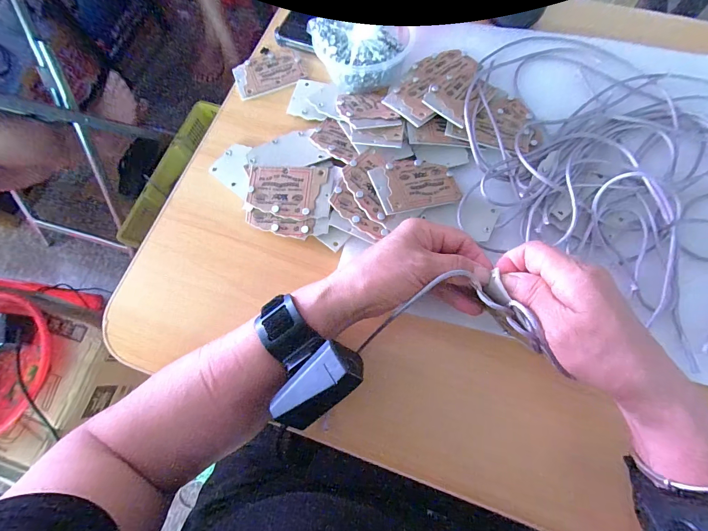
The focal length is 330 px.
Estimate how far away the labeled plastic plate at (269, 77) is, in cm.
41.4
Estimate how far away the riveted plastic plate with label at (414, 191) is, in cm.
32.1
